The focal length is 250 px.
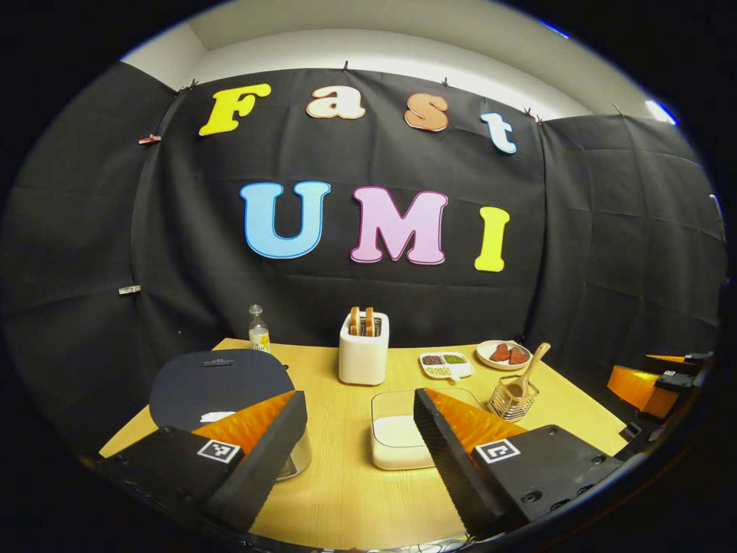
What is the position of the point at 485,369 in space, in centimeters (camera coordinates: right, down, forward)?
(37.5, 33.3, 66.5)

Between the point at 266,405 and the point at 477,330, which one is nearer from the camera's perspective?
the point at 266,405

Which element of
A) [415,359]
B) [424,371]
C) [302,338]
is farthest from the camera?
[302,338]

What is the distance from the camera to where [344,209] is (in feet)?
2.730

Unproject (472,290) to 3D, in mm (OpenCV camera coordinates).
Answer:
(408, 62, 899)

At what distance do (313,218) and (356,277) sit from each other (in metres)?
0.281

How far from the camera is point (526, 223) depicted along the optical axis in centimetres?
82.8

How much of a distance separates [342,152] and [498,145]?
0.639m

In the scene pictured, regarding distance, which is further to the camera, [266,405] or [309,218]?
[309,218]

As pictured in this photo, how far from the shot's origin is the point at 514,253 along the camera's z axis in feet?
2.792

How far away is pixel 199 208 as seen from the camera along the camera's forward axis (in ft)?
2.472

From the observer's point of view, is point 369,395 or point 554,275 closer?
point 369,395

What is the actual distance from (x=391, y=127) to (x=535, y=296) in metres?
0.967

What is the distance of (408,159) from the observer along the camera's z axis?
31.87 inches

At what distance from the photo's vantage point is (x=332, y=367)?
68.1 cm

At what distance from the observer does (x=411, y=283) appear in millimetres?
880

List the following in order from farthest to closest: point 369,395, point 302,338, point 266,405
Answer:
point 302,338 → point 369,395 → point 266,405

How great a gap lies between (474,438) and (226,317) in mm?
930

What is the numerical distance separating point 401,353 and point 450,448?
0.766 metres

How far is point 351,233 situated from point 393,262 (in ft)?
0.607

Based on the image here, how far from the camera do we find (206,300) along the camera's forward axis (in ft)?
2.585

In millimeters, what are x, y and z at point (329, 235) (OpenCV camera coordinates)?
(-134, -162, 834)

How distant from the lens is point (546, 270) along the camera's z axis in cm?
78.3
